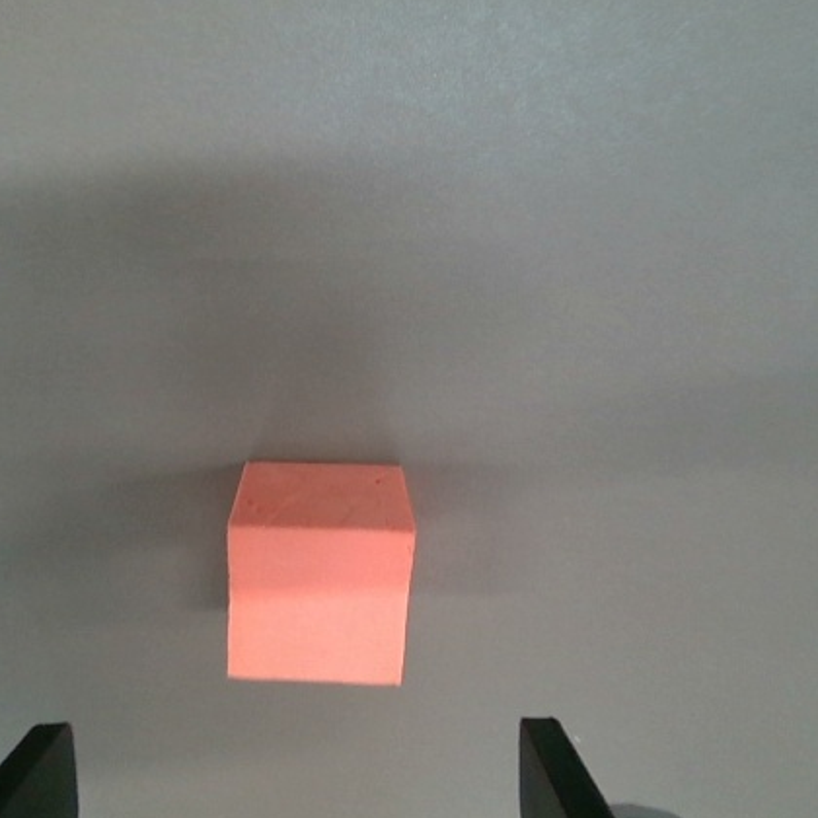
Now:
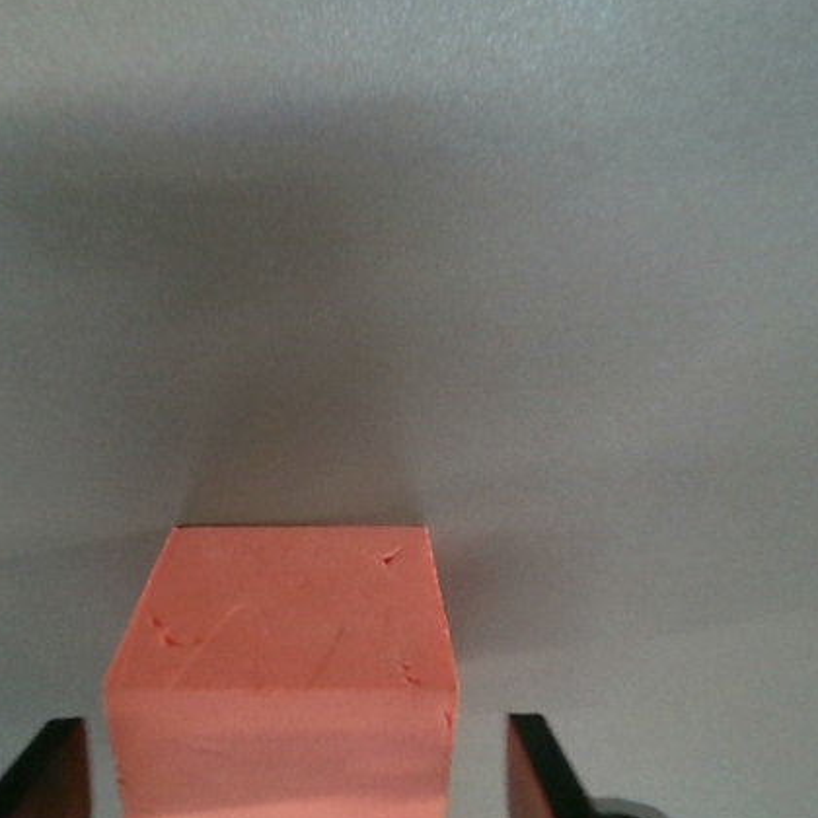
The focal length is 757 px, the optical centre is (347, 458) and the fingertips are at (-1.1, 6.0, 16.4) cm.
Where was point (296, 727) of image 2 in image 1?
[329, 550]
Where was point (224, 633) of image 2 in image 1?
[288, 507]
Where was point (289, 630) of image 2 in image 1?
[324, 506]
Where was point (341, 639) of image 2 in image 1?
[353, 511]
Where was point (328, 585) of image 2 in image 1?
[343, 489]
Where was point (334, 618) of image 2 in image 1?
[348, 502]
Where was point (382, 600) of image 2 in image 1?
[374, 496]
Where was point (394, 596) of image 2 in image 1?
[381, 495]
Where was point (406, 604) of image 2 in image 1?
[387, 498]
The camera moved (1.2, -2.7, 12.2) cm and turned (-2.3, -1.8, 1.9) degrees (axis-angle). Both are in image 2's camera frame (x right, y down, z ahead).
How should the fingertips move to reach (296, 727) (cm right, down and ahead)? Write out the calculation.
In image 1: (329, 550)
Lens distortion: small
Corrected for the turn = (329, 550) rotated by (2.3, 1.8, -1.9) degrees = (355, 519)
Parallax in y = 519 − 727 = -208 px
Pixels from centre = 519 − 458 = 61 px
Depth = (focal length × move down − pixels from centre × move ahead) ÷ parallax = (757 × (-2.7) − 61 × 12.2) ÷ (-208) = (-2043.9 − 744.2) ÷ (-208) = -2788.1 ÷ (-208) = 13.4 cm
Right of the camera = (x − centre x) × depth ÷ focal length = (296 − 347) × 13.4 ÷ 757 = -0.9 cm
Down from the camera = (y − centre y) × depth ÷ focal length = (727 − 458) × 13.4 ÷ 757 = 4.8 cm
Offset = (right, down, depth) − fingertips = (-0.9, 4.8, 13.4) − (-1.1, 6.0, 16.4) = (0.2, -1.2, -3.0) cm
Between the fingers? maybe
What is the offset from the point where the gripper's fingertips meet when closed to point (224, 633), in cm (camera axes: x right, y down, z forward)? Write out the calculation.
In image 1: (288, 507)
Lens distortion: small
Corrected for the turn = (288, 507) rotated by (2.3, 1.8, -1.9) degrees = (313, 478)
Parallax in y = 478 − 633 = -155 px
Pixels from centre = 478 − 458 = 20 px
Depth = (focal length × move down − pixels from centre × move ahead) ÷ parallax = (757 × (-2.7) − 20 × 12.2) ÷ (-155) = (-2043.9 − 244) ÷ (-155) = -2287.9 ÷ (-155) = 14.8 cm
Right of the camera = (x − centre x) × depth ÷ focal length = (224 − 347) × 14.8 ÷ 757 = -2.4 cm
Down from the camera = (y − centre y) × depth ÷ focal length = (633 − 458) × 14.8 ÷ 757 = 3.4 cm
Offset = (right, down, depth) − fingertips = (-2.4, 3.4, 14.8) − (-1.1, 6.0, 16.4) = (-1.3, -2.6, -1.6) cm
Between the fingers? no
